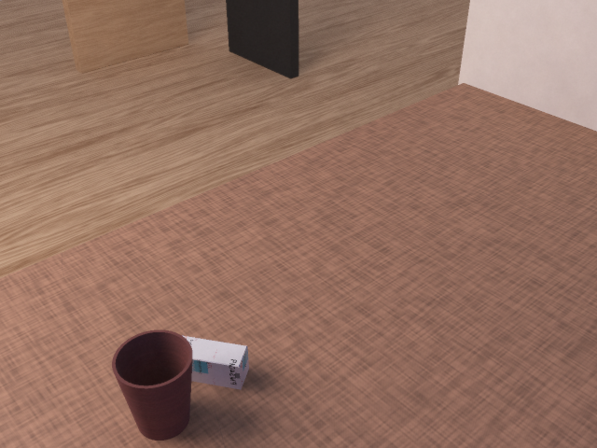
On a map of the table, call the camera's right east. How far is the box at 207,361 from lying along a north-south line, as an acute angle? 77°
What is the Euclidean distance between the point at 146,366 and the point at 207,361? 2.3 inches
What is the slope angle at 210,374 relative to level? 90°
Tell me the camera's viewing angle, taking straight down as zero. 55°
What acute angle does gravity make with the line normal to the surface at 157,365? 82°
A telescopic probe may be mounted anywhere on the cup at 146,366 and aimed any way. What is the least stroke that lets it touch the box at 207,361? 0.8 inches
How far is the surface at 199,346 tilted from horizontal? 0°
